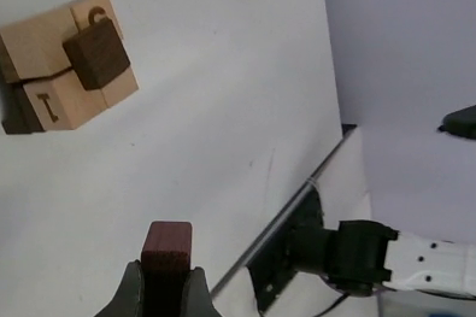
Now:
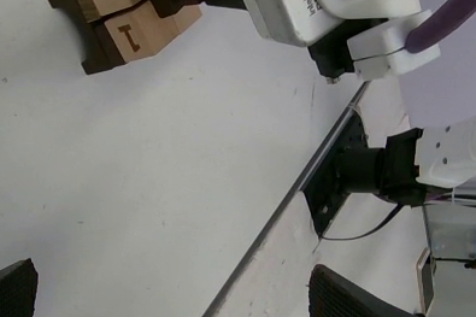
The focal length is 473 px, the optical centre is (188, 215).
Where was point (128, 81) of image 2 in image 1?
[54, 144]
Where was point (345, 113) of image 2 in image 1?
[303, 188]
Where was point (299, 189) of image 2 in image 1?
[244, 265]
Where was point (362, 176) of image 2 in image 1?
[312, 257]
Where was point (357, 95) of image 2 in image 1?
[318, 171]
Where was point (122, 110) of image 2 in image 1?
[45, 174]
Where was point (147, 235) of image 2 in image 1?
[59, 311]
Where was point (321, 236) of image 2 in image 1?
[262, 315]
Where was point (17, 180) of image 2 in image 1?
out of view
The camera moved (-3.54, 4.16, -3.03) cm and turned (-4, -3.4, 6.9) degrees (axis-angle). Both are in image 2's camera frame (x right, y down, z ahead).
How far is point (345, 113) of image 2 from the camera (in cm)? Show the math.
In image 1: (303, 188)
Lens distortion: small
Corrected for the turn = (303, 188) rotated by (4, 3.4, -6.9) degrees = (328, 138)
Parallax in y = 138 − 113 = 25 px
Pixels from centre = 138 − 215 = -77 px
Depth = (focal length × move down − pixels from centre × move ahead) ÷ parallax = (473 × 4.16 − (-77) × (-3.03)) ÷ 25 = (1967.68 − 233.31) ÷ 25 = 1734.37 ÷ 25 = 69.4 cm
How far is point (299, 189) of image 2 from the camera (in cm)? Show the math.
In image 1: (244, 265)
Lens distortion: small
Corrected for the turn = (244, 265) rotated by (4, 3.4, -6.9) degrees = (276, 223)
Parallax in y = 223 − 189 = 34 px
Pixels from centre = 223 − 215 = 8 px
Depth = (focal length × move down − pixels from centre × move ahead) ÷ parallax = (473 × 4.16 − 8 × (-3.03)) ÷ 34 = (1967.68 − (-24.24)) ÷ 34 = 1991.92 ÷ 34 = 58.6 cm
